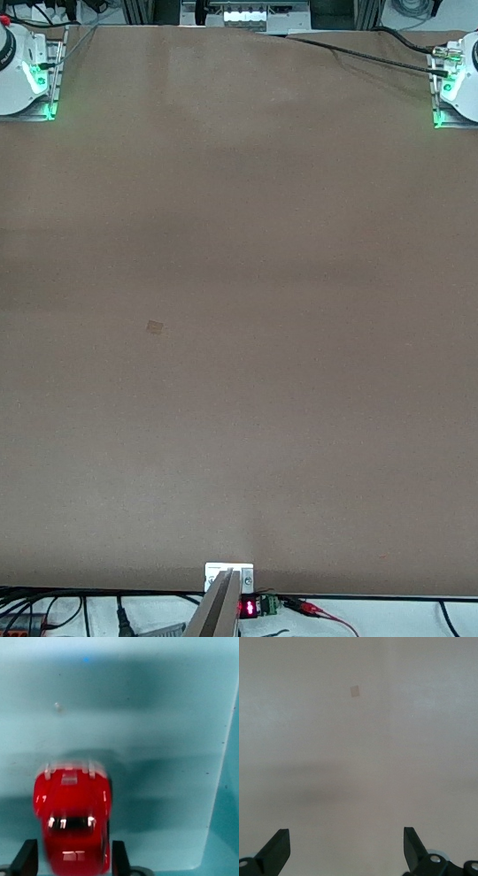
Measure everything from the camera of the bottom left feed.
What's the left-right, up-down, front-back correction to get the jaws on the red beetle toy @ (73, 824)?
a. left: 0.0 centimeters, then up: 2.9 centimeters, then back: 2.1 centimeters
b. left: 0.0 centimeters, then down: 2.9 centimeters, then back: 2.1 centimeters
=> a
